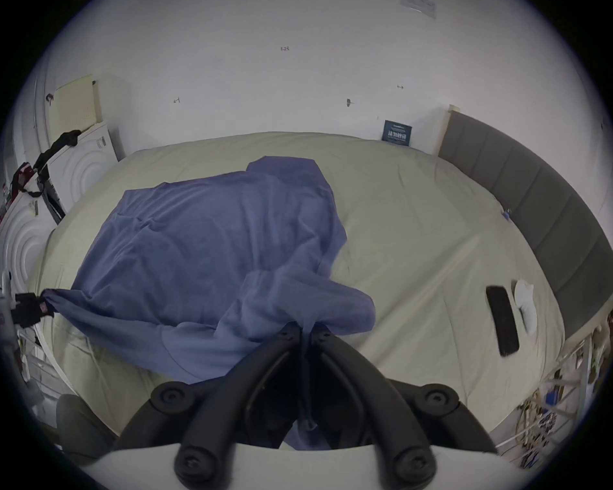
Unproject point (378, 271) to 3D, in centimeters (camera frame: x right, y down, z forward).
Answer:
(11.2, 4.1, 27.0)

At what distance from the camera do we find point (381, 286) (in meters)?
0.25

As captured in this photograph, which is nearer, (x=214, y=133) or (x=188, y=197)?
(x=188, y=197)

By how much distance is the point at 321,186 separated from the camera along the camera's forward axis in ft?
1.26

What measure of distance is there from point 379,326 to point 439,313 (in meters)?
0.11

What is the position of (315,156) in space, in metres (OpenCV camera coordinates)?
(0.029, -0.292, 0.560)

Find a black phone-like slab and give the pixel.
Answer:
(501,319)

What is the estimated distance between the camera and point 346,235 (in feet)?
1.01

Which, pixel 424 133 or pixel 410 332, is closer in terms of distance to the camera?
pixel 410 332

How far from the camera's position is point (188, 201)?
348mm

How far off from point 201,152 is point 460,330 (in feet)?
3.06

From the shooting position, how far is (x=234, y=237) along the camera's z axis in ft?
0.95

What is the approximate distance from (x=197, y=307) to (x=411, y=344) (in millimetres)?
287

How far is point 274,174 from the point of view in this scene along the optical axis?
39.5cm

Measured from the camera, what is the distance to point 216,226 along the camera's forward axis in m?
0.30

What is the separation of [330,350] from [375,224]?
0.30 m

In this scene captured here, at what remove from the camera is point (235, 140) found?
0.70m

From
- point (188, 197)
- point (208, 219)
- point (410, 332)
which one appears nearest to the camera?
point (410, 332)
